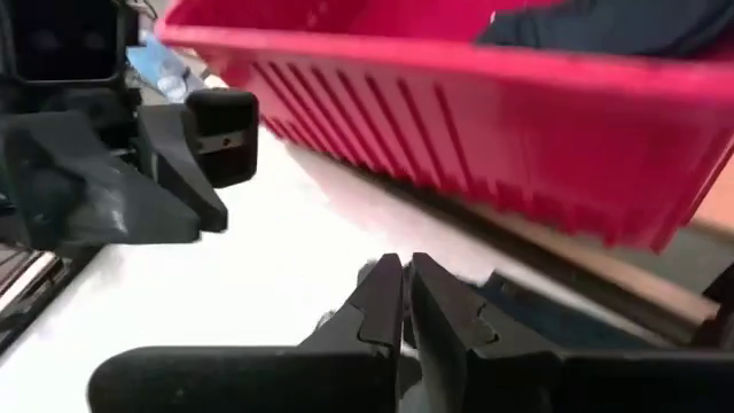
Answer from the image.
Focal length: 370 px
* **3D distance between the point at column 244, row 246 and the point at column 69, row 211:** 385 millimeters
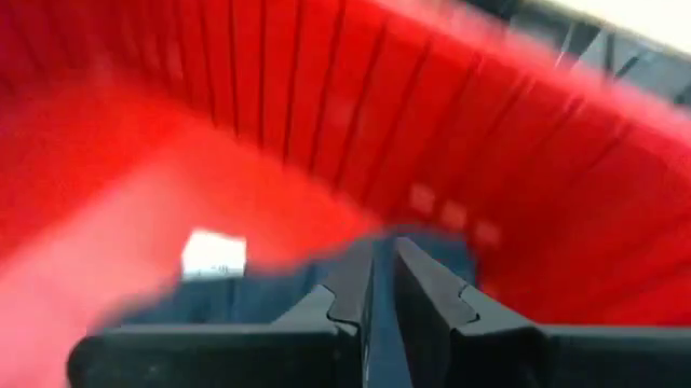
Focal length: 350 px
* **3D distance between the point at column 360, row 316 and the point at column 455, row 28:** 163 millimeters
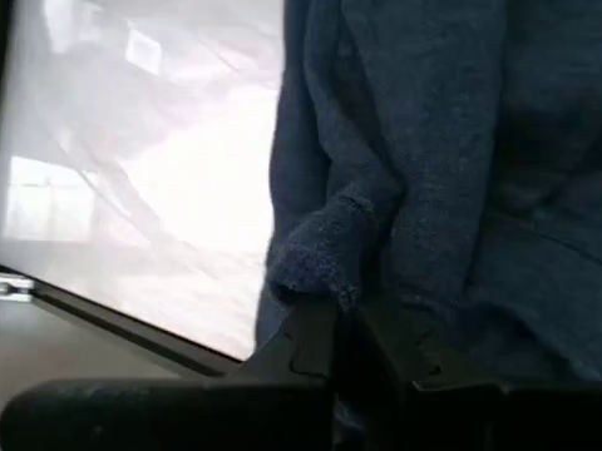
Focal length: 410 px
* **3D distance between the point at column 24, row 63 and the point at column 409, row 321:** 455 millimeters
